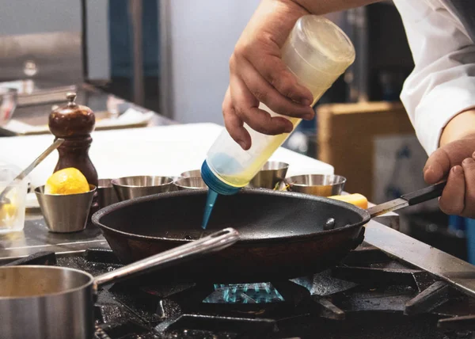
| the small metal bowl at 316,184 z-depth | 1.48 m |
| the wooden pepper mill at 75,139 size along longest axis | 0.16 m |
| closer: the wooden pepper mill at 75,139 or the squeeze bottle at 312,72 | the squeeze bottle |
| the small metal bowl at 316,184 span | 0.07 m |
